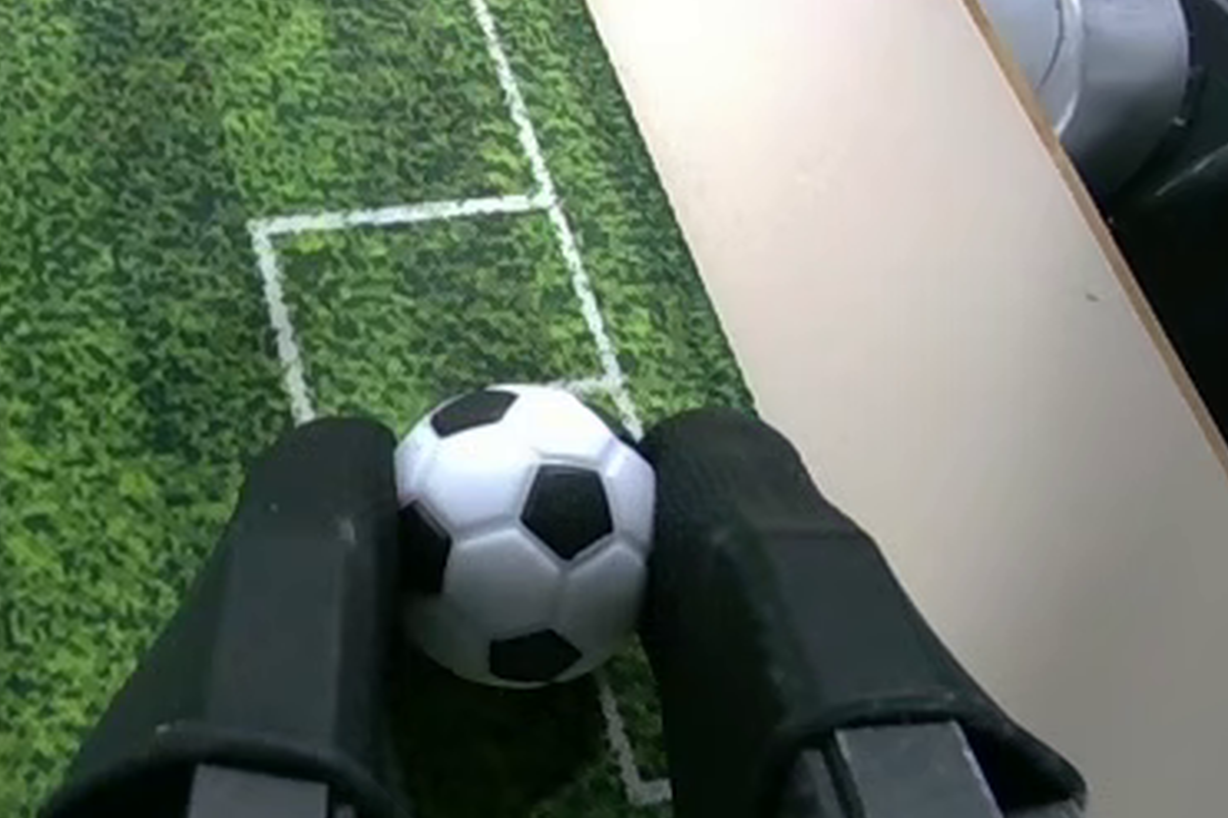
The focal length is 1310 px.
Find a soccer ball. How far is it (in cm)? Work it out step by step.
Position in the image: (521, 534)
Edge pixels: (524, 385), (524, 687)
Apparent size = 687 - 385 = 302 px
Real size ≈ 2.1 cm
Depth = focal length * real size / apparent size = 1310 * 2.1 / 302 = 9.1 cm
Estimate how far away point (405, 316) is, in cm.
11.6
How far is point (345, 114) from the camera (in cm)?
12.5
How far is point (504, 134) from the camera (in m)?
0.127
